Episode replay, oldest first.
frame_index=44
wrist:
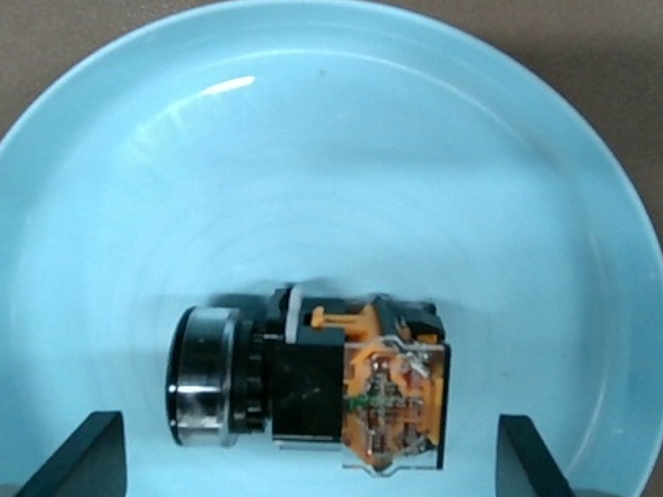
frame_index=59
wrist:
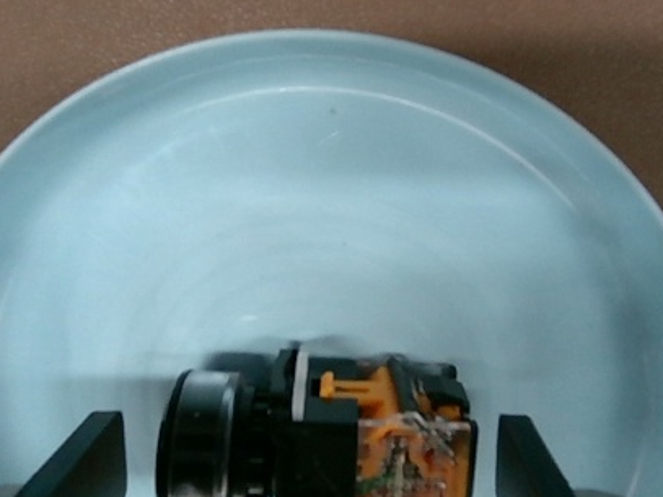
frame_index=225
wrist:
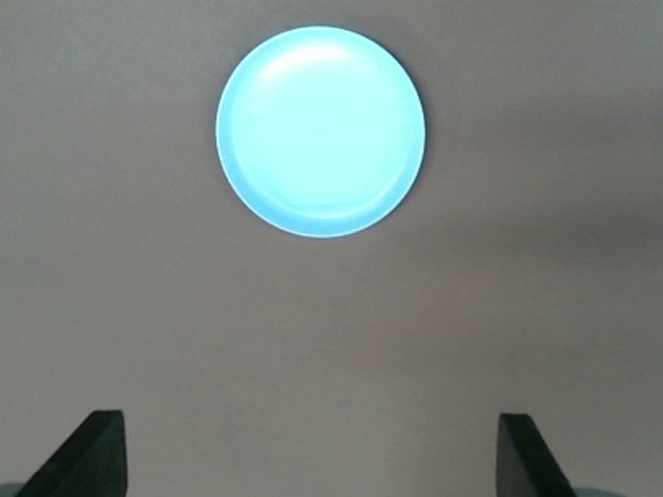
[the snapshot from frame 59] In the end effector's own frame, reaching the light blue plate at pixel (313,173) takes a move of 0 inches to the right, 3 inches up and 1 inch back.
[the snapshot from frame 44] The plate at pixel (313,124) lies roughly 3 inches from the fingertips.
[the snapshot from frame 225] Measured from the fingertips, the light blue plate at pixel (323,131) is 17 inches away.
